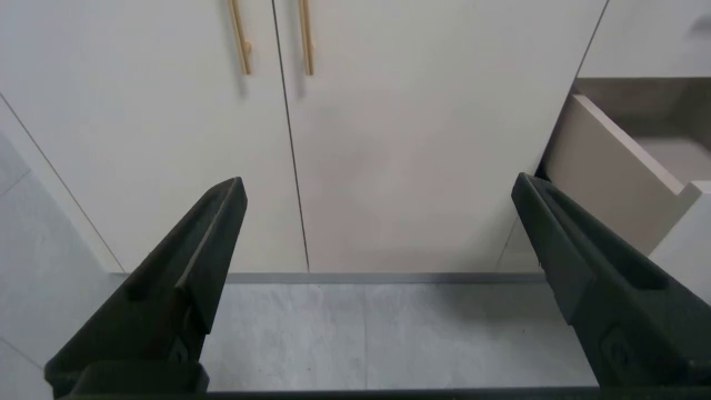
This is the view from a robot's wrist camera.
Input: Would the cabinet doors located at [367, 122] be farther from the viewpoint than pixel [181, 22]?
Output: yes
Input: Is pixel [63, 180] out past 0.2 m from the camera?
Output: yes
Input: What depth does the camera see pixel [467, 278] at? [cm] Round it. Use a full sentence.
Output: The range from the camera to pixel [467, 278] is 89 cm.
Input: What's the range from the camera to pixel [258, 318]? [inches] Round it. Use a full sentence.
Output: Pixel [258, 318] sits 33 in from the camera.
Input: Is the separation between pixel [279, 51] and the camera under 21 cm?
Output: no
